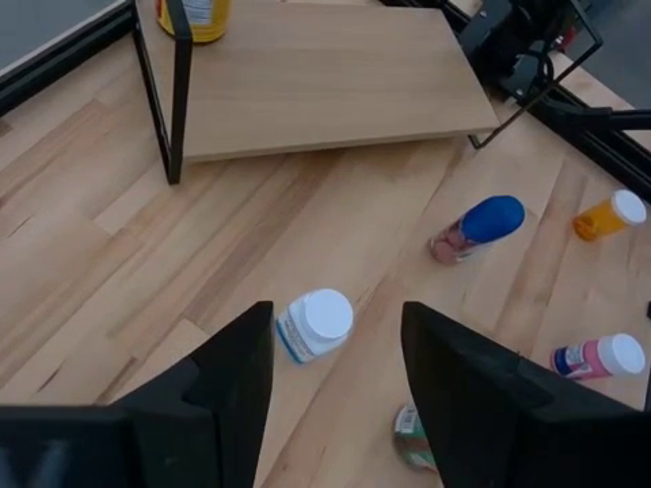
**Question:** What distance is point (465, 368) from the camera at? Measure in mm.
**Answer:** Approximately 74 mm.

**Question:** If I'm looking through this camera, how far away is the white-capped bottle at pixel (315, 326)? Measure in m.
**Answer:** Estimated at 0.330 m.

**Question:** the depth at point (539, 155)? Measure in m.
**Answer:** Maybe 0.629 m.

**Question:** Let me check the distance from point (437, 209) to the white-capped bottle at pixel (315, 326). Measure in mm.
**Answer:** About 262 mm.

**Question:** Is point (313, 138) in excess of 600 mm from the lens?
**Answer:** No

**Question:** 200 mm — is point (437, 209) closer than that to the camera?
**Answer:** No

